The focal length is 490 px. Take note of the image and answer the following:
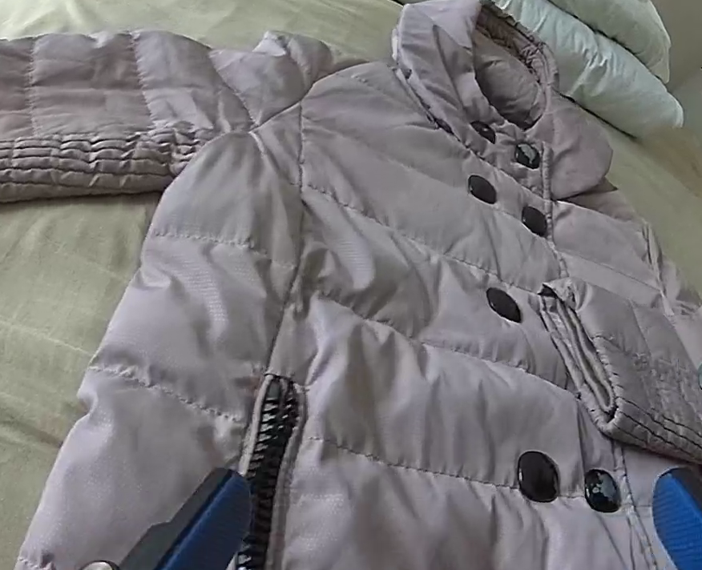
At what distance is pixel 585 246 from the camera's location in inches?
14.66

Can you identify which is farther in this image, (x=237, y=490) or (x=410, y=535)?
(x=410, y=535)

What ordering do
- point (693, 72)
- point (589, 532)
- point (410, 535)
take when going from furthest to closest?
point (693, 72) → point (589, 532) → point (410, 535)

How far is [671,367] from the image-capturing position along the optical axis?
26.0cm

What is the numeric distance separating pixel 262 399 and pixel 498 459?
105mm

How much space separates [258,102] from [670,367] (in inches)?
12.44

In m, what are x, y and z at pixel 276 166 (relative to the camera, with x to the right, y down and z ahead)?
(-0.041, -0.063, 0.256)

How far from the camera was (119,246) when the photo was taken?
20.6cm

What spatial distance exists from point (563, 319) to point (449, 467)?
135 mm

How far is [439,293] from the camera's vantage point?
0.25 m

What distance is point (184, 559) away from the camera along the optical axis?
0.08 m

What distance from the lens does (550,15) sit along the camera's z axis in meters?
0.76

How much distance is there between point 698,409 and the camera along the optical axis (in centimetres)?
24.6

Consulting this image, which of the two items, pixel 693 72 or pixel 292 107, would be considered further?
pixel 693 72

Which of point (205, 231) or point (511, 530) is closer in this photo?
point (511, 530)

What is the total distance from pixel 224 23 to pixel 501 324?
392mm

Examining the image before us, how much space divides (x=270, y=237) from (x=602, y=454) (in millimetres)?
203

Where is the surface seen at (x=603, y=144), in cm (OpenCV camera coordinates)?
(25.6, -15.3, 45.1)

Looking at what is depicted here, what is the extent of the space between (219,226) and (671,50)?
206.7 cm

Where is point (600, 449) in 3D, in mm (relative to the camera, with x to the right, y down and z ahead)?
(132, 89, 229)

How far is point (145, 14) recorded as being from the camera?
0.38 metres

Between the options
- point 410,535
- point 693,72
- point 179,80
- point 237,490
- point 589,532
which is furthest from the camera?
point 693,72

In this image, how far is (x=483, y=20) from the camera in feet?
1.70
